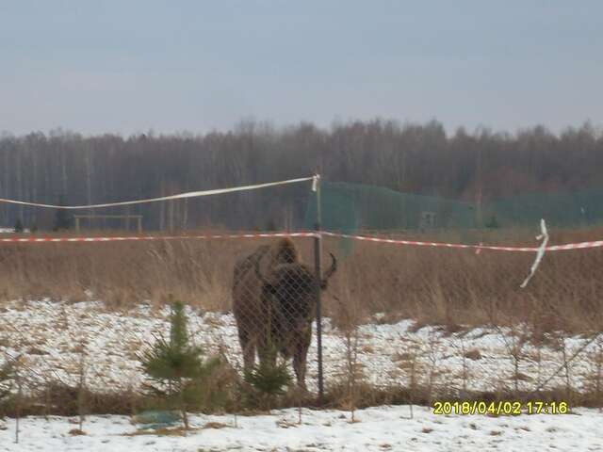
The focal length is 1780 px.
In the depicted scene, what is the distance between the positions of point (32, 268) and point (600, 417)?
77.7ft

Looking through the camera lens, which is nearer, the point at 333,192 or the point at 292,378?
the point at 292,378

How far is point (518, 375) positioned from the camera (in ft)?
62.6

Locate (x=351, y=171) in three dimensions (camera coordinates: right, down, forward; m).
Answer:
(2.22, -2.39, 78.50)

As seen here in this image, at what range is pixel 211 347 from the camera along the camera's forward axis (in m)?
20.6

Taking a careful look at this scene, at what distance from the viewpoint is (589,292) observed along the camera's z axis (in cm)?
2503

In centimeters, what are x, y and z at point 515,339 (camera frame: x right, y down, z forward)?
(291, 154, 2416)

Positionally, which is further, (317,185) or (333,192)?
(333,192)

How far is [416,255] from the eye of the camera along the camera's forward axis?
97.3 feet

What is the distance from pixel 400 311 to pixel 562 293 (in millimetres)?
5205

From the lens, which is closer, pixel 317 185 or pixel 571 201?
pixel 317 185

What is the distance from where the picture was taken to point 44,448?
14125mm

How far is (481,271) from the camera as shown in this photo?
28516 millimetres

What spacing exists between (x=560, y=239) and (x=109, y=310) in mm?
10498

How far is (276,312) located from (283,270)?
600 millimetres

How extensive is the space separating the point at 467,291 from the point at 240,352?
7.74 metres

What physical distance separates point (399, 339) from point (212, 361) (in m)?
11.7

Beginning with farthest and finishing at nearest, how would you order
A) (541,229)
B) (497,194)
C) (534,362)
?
1. (497,194)
2. (541,229)
3. (534,362)

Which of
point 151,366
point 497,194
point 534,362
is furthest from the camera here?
point 497,194

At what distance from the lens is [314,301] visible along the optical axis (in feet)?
63.1

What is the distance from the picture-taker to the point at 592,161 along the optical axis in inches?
2274

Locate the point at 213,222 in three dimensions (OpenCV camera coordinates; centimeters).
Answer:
(-218, -8, 4400)

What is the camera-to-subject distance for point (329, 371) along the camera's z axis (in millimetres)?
20344
